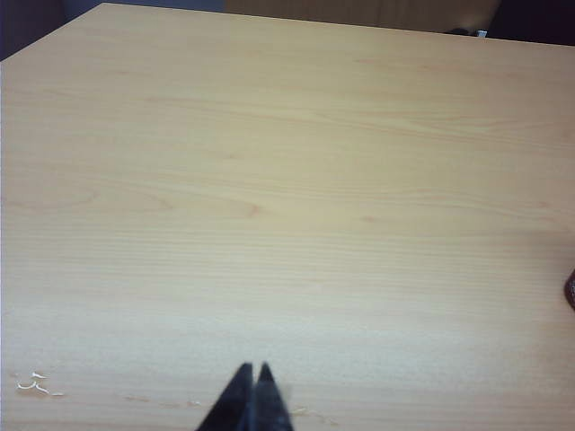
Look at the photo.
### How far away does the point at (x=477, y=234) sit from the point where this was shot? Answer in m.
I'd estimate 0.330 metres.

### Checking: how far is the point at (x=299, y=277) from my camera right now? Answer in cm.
Roughly 28.0 centimetres from the viewpoint.

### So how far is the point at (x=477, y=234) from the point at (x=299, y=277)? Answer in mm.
It's about 155 millimetres.

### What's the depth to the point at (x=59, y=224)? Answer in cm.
Roughly 30.0 centimetres from the viewpoint.

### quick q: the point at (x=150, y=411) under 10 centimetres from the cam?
No.

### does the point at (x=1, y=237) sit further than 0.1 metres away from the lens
Yes.

